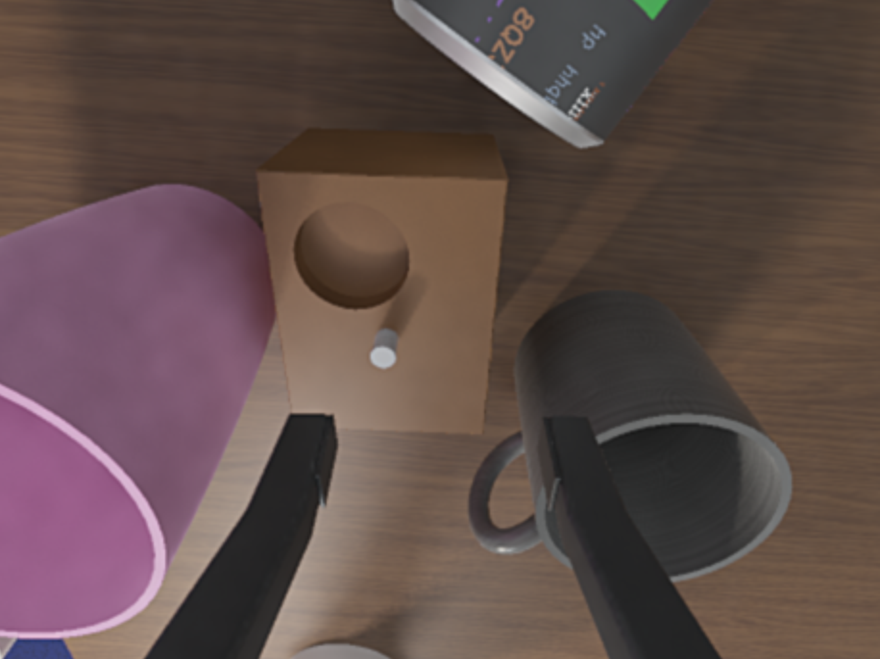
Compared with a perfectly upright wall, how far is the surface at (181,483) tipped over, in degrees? 1
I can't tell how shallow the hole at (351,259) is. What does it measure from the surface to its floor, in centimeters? 0.9
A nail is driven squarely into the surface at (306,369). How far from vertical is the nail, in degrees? 0
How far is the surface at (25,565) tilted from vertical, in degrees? 1
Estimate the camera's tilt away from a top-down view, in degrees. 31
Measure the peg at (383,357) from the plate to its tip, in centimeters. 1.1
